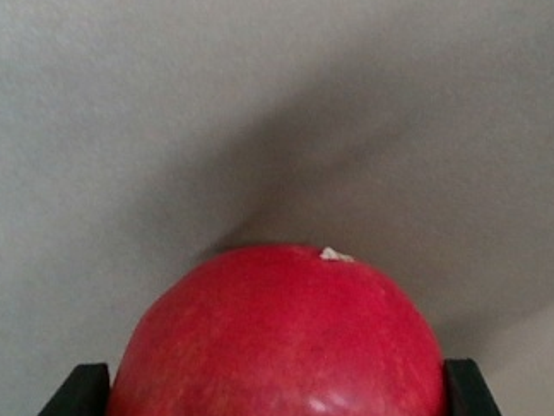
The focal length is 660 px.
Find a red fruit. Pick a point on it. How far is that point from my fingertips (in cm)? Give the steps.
Where the fingertips would meet: pixel (276, 380), depth ≈ 16.4 cm
Red fruit: pixel (276, 410), depth ≈ 11.6 cm
Forward = object depth − fingertip depth = 11.6 − 16.4 = -4.8 cm
Right of the fingertips ≈ 0.3 cm
Down from the fingertips ≈ -1.2 cm
Straight-line distance = √(forward² + right² + down²) = √((-4.8)² + 0.3² + (-1.2)²) = 5.0 cm
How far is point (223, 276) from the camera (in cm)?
14.0
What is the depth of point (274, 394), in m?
0.117
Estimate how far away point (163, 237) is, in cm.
16.6
